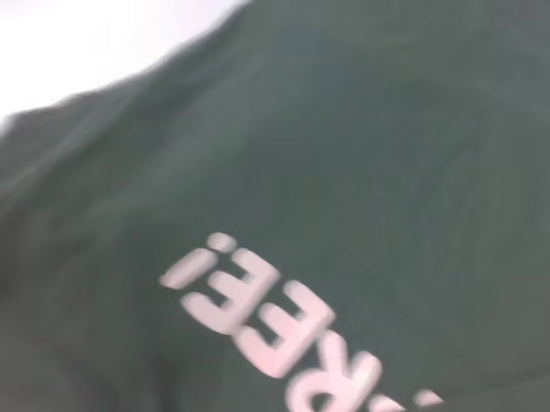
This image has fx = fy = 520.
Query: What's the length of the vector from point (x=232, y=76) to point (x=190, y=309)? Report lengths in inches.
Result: 8.7
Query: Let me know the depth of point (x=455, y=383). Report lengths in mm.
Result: 262
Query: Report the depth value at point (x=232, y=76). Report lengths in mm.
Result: 443
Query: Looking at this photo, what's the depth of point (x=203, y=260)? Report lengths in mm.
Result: 325
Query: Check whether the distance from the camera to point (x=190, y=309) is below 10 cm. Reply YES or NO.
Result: NO.
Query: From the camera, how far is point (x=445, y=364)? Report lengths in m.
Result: 0.269
